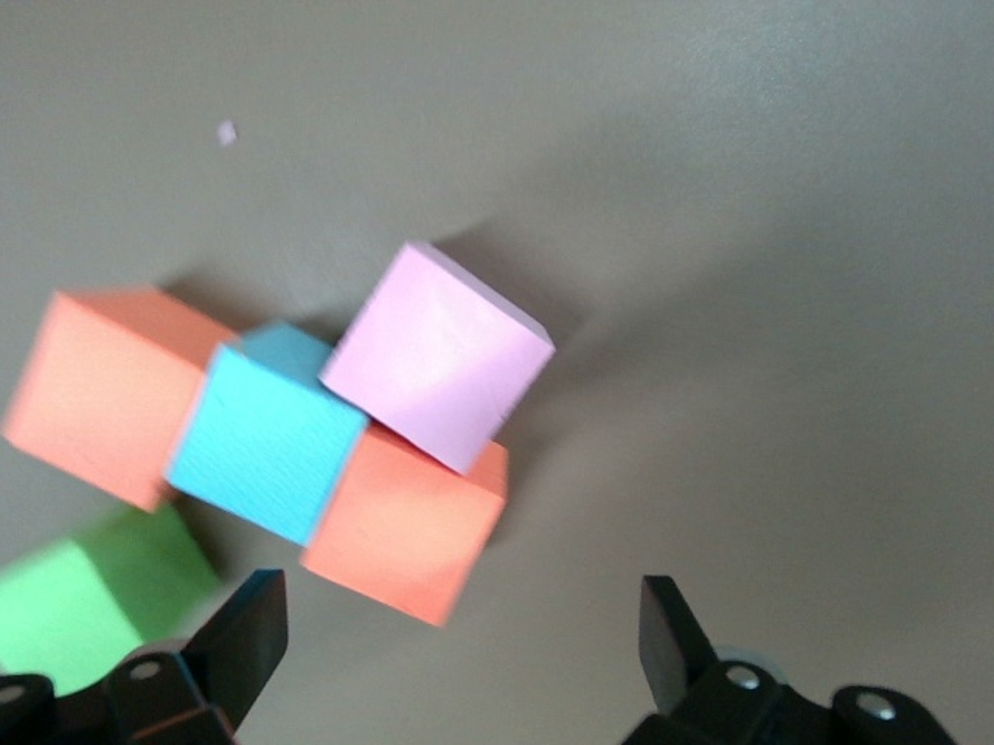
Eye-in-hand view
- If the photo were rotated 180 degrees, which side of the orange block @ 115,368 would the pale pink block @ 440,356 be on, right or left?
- Left.
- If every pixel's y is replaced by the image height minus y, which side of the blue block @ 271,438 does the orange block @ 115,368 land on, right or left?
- Left.
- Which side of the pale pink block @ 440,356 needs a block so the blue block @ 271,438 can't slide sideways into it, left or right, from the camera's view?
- Left.
